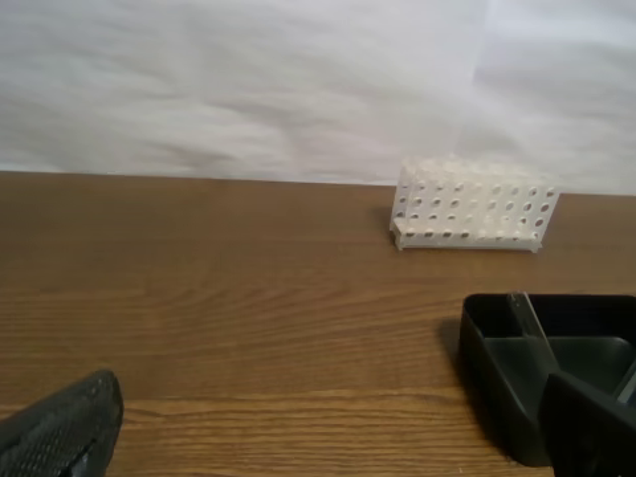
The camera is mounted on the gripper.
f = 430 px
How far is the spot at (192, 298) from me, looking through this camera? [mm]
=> About 393 mm.
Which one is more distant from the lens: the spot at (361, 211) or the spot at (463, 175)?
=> The spot at (361, 211).
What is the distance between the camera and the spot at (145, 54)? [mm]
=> About 540 mm.
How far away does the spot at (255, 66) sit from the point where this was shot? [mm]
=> About 559 mm.
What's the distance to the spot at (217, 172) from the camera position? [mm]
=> About 627 mm.
